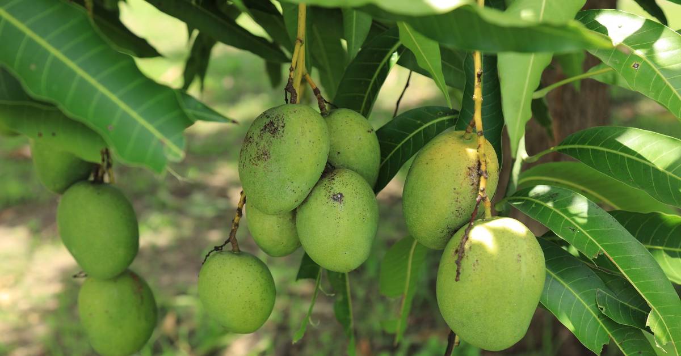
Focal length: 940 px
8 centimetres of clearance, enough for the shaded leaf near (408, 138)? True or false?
true
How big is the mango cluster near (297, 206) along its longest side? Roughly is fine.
It's about 20 centimetres long.
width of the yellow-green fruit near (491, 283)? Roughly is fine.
Close to 8 centimetres.
